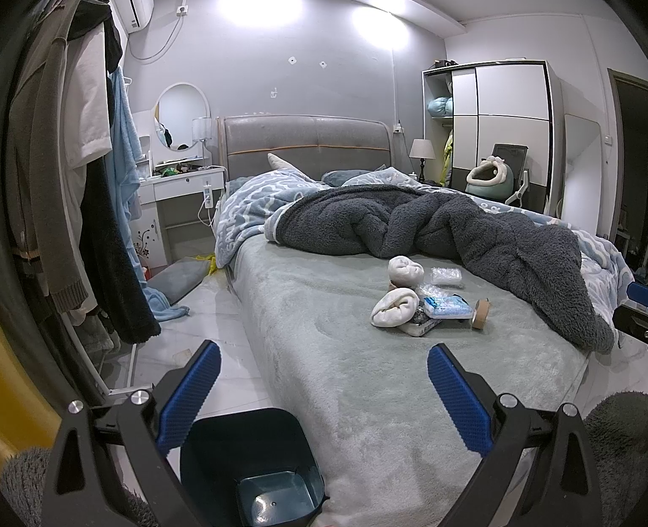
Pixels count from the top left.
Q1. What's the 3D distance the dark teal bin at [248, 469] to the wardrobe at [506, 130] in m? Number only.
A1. 2.75

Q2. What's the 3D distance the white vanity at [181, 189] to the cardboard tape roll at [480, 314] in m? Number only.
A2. 1.70

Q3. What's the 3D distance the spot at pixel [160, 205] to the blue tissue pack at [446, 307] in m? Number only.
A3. 1.78

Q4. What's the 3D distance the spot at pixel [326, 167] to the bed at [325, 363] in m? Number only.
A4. 1.87

